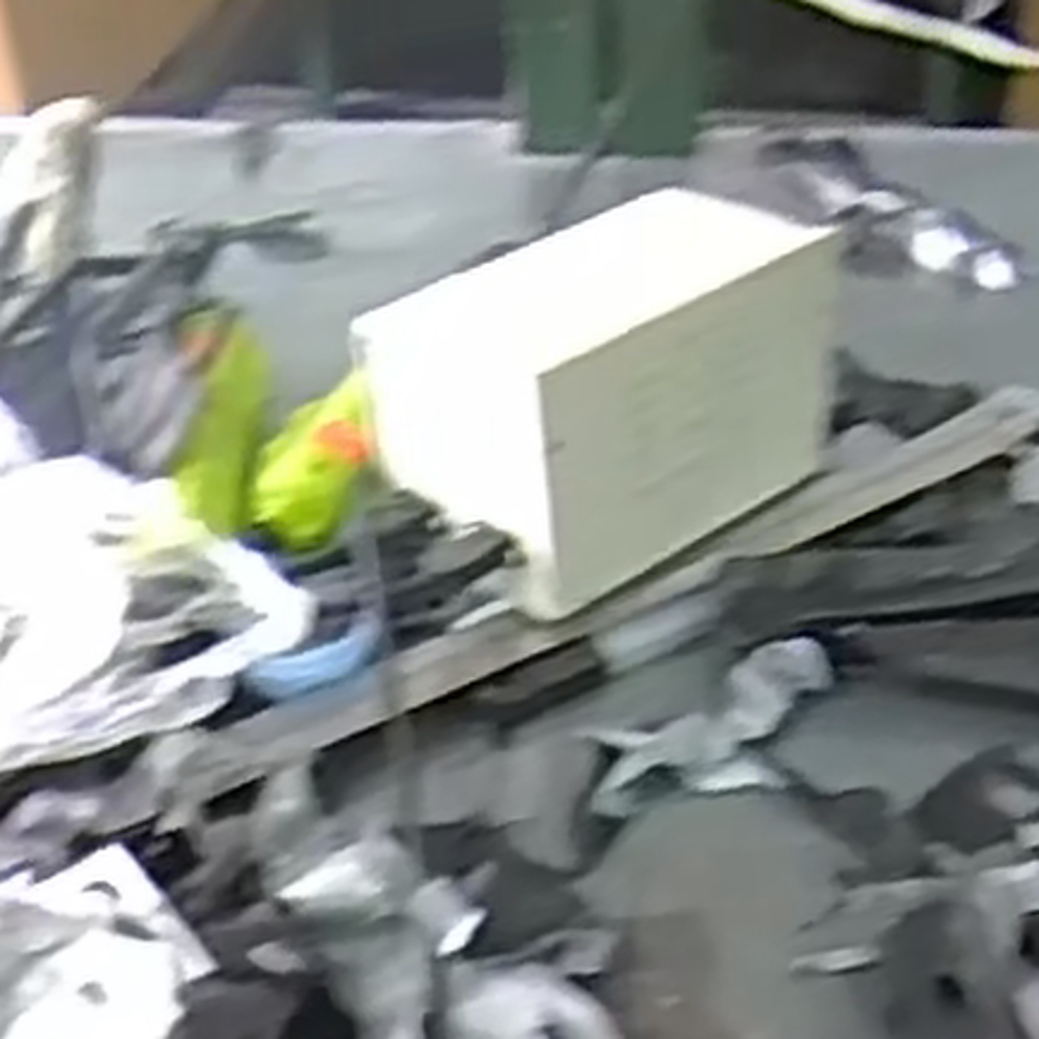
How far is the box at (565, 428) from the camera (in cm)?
67.1
